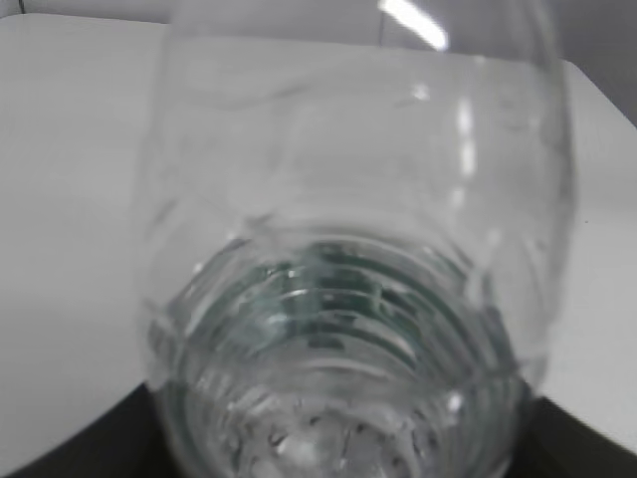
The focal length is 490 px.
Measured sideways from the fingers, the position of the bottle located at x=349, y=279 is 0.4 inches right.
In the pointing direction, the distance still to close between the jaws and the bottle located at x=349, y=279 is 3.0 inches.
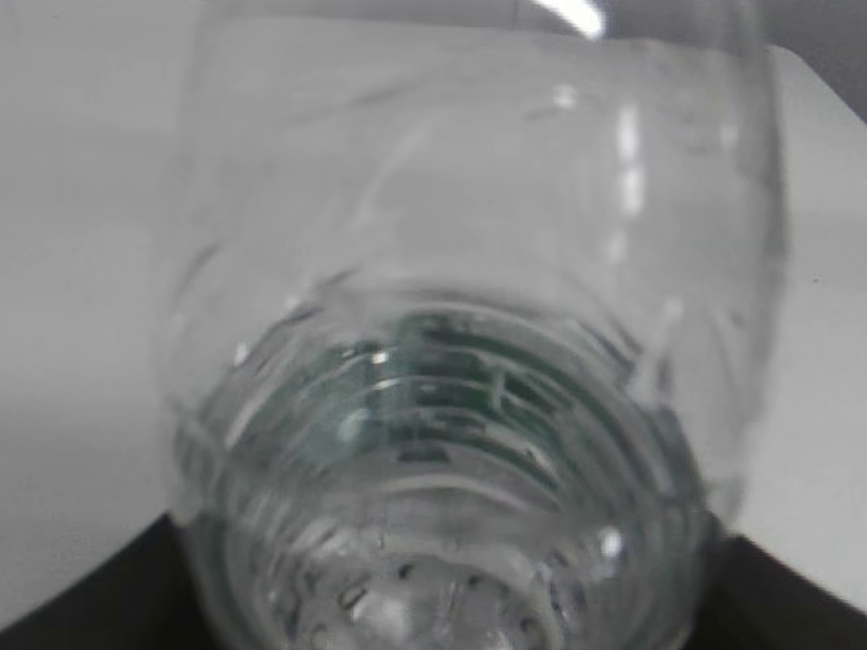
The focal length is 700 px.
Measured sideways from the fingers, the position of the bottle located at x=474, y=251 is 0.8 inches right.
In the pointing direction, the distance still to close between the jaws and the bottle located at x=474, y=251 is 6.7 inches.
